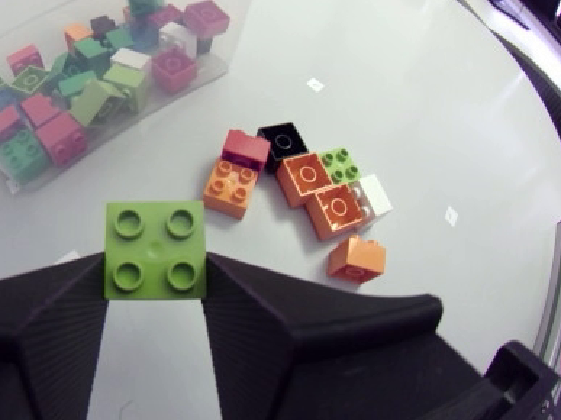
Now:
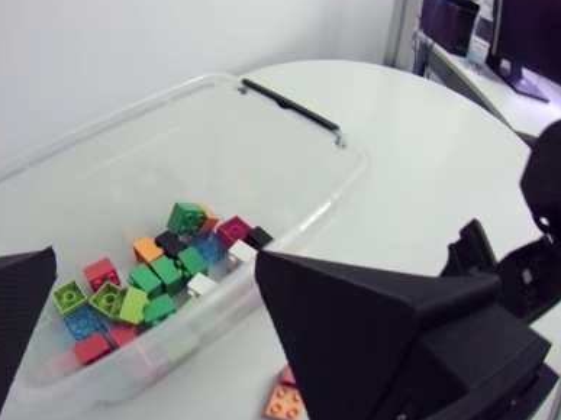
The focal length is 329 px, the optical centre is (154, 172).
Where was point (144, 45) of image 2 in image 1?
out of view
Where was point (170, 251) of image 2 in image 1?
[100, 32]
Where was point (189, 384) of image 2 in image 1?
[112, 166]
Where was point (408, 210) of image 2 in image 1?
[368, 39]
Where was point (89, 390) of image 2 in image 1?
out of view
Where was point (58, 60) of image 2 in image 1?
out of view
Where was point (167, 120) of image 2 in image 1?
out of view
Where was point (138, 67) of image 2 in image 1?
out of view
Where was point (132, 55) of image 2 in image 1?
out of view
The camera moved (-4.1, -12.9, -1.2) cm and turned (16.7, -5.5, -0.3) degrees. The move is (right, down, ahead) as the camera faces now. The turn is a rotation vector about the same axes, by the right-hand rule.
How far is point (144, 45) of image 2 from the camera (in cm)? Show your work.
Match in image 1: out of view, so can't triangulate
Estimated depth ~ 54.8 cm
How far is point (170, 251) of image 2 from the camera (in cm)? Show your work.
Match in image 1: (100, 32)
Lens distortion: too large to triangulate
Estimated depth ~ 33.9 cm
